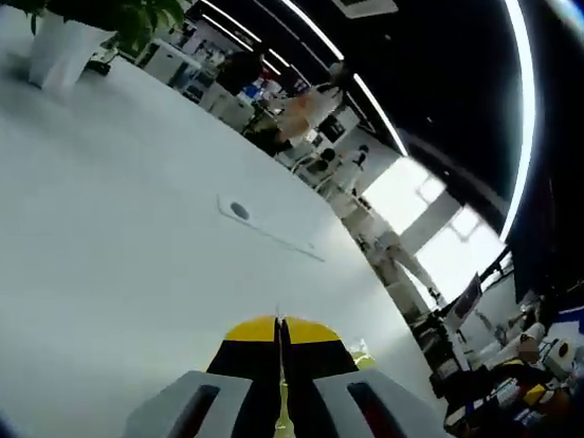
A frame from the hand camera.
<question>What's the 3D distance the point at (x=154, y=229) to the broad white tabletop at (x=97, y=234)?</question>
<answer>2.8 inches.</answer>
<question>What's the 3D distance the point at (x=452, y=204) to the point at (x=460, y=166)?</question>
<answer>41.5 inches.</answer>
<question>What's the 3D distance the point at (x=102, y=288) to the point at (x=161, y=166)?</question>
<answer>9.2 inches.</answer>
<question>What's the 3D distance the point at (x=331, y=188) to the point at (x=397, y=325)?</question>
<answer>119.9 inches.</answer>
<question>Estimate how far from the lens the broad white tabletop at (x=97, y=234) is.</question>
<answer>5.8 inches.</answer>
